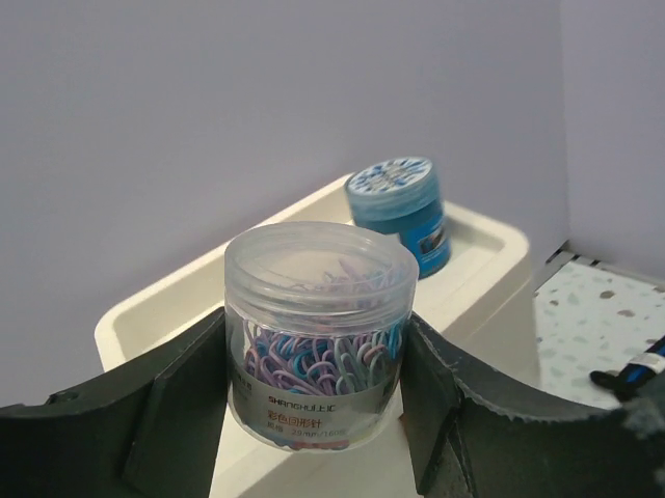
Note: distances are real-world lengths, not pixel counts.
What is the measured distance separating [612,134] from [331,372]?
590 millimetres

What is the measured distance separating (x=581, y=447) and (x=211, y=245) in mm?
340

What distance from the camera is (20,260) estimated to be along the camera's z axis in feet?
0.918

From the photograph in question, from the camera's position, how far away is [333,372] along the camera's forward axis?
0.352 feet

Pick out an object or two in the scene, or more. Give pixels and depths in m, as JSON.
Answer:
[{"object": "blue tub", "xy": [400, 213], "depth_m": 0.262}]

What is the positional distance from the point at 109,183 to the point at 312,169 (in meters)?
0.172

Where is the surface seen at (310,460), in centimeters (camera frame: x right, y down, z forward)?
(-1.4, 10.2, 19.8)

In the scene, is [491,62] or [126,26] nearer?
[126,26]

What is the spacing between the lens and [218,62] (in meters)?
0.318

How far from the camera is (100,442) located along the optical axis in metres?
0.062

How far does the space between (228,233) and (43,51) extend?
0.582ft

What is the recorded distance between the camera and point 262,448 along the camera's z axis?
0.647 feet

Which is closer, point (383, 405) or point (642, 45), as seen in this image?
point (383, 405)

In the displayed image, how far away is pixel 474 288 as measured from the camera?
248 mm

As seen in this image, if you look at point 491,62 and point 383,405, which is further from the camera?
point 491,62

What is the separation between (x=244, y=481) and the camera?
18.5cm

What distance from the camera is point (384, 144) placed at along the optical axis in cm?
42.1

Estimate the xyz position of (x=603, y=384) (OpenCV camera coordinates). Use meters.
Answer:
(0.277, 0.139, 0.420)
